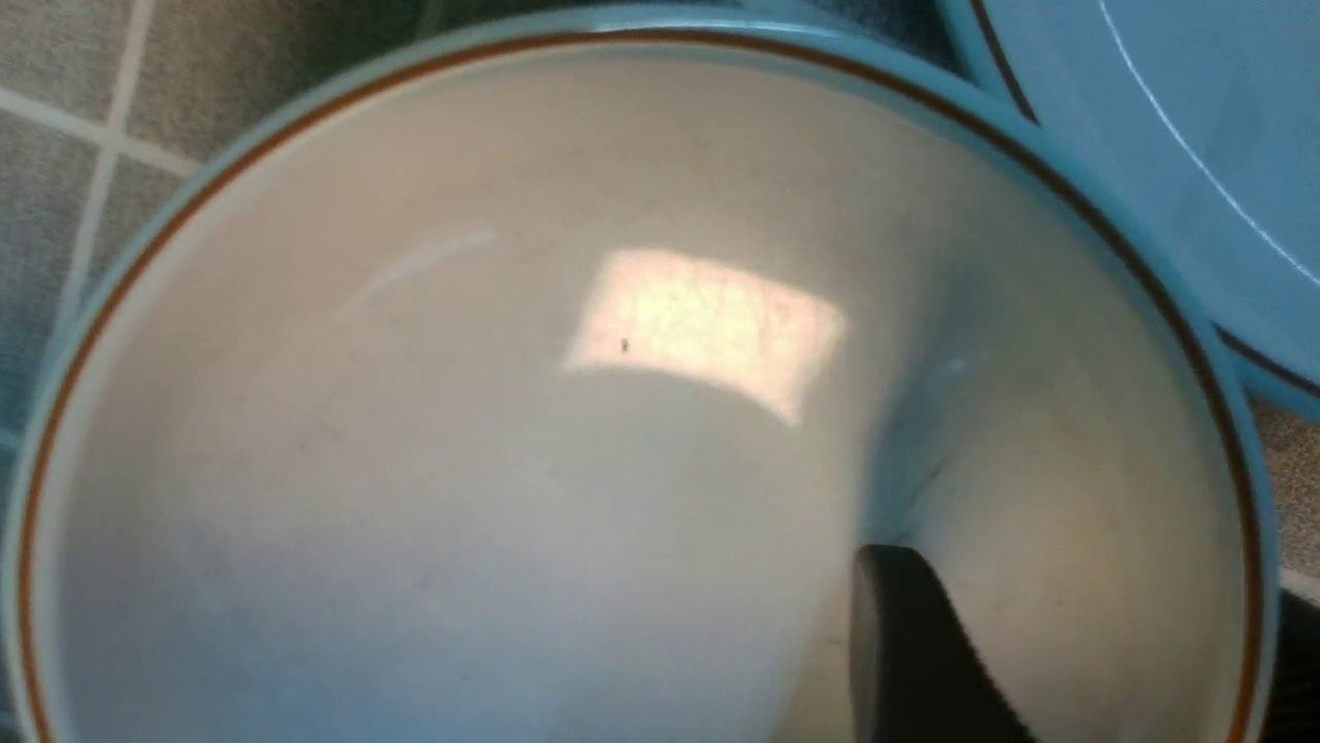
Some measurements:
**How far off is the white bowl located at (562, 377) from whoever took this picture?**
I'd estimate 12.0 cm.

